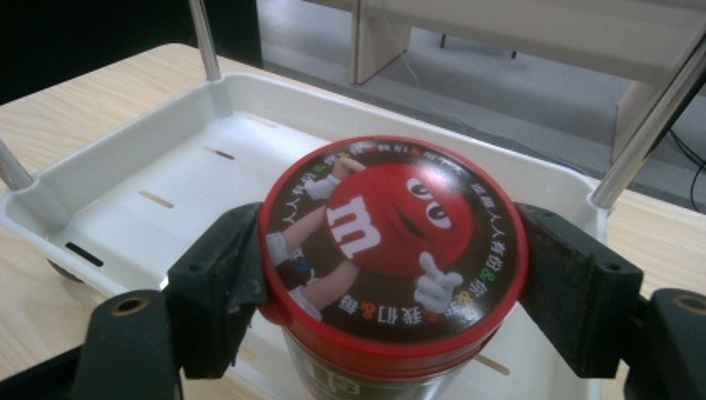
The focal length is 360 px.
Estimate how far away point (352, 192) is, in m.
0.090
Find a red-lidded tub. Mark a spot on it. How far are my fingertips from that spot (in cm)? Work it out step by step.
Where the fingertips would meet: at (381, 221), depth ≈ 11.2 cm
Red-lidded tub: at (393, 232), depth ≈ 8.2 cm
Ahead = object depth - fingertip depth = 8.2 - 11.2 = -3.0 cm
Right of the fingertips ≈ 0.1 cm
Down from the fingertips ≈ 0.1 cm
Total distance = sqrt(ahead^2 + right^2 + down^2) = sqrt((-3.0)^2 + 0.1^2 + 0.1^2) = 3.0 cm
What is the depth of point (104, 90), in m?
0.440
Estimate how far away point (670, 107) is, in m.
0.175
